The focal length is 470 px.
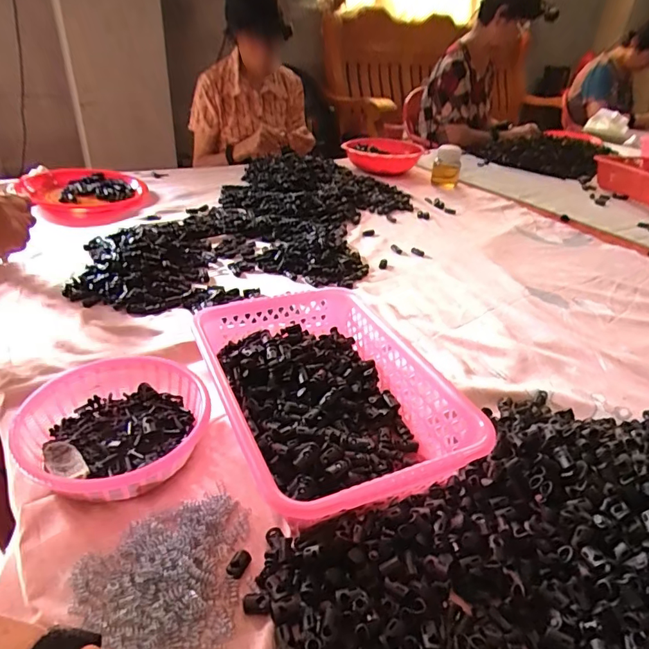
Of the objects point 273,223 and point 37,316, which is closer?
point 37,316

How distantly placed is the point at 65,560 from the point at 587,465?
44.5 centimetres

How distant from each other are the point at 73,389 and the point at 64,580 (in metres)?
0.193

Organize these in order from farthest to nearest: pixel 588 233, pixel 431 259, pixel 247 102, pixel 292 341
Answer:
1. pixel 247 102
2. pixel 588 233
3. pixel 431 259
4. pixel 292 341

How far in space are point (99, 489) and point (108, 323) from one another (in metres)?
0.320

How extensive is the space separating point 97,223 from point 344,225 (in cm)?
49.8

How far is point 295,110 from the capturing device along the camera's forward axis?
159.6 centimetres

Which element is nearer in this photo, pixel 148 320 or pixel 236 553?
pixel 236 553

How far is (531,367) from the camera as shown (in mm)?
625

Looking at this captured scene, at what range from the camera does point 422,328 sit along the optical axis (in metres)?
0.693

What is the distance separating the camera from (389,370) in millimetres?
547

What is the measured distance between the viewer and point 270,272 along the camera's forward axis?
80.8 centimetres

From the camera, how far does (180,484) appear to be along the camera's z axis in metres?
0.438

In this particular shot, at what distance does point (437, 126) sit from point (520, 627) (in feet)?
6.012

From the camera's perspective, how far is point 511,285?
2.666 feet

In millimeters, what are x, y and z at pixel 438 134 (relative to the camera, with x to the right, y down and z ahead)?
(452, -752, 1858)

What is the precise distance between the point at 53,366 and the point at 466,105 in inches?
67.82

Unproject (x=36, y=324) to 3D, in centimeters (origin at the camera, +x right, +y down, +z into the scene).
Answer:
(-39.7, 0.0, 64.7)

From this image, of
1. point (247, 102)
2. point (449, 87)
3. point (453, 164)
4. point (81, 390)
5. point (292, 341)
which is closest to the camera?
point (81, 390)

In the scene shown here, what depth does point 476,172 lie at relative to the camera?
4.888ft

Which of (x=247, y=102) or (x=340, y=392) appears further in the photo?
(x=247, y=102)

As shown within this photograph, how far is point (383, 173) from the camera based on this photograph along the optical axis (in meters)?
1.316

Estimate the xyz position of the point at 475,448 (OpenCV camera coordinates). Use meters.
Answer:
(0.129, 0.106, 0.403)
